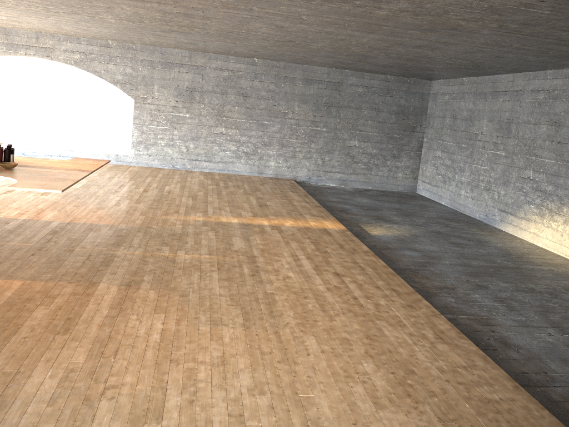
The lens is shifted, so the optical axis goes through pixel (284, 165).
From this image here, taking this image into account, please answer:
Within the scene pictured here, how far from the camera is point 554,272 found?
589 centimetres

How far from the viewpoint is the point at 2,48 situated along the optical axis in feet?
31.8

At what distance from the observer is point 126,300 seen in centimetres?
361

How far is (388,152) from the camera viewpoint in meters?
11.2

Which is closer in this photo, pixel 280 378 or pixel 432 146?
pixel 280 378

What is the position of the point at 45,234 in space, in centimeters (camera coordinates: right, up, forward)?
(-242, -70, 497)

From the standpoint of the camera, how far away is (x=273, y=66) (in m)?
10.6

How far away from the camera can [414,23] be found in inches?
196

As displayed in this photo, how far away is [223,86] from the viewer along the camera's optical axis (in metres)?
10.5

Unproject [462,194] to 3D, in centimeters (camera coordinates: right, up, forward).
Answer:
(343, -55, 948)

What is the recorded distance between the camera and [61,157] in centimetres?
1013

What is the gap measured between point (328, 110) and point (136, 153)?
424 cm

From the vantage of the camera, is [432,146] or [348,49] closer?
[348,49]

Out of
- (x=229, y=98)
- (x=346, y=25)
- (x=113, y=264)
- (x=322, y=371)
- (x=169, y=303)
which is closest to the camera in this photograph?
(x=322, y=371)

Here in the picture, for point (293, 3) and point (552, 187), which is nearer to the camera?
point (293, 3)

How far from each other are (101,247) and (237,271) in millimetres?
1389

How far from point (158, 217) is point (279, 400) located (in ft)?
13.1

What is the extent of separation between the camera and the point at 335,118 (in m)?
10.9

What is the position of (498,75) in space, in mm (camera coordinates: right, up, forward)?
(3765, 1580, 8621)

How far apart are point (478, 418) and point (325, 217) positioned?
4.74m

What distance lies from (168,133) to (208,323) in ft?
24.6

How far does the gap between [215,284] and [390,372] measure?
169cm

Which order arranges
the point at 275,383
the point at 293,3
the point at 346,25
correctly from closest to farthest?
the point at 275,383, the point at 293,3, the point at 346,25
